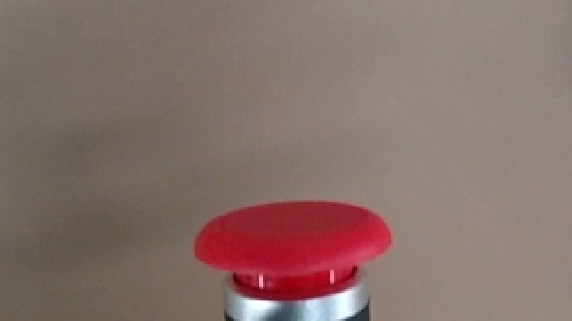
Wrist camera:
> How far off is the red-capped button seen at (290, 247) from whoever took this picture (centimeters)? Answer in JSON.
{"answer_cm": 13.1}
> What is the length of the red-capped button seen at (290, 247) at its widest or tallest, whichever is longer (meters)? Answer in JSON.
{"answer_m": 0.038}
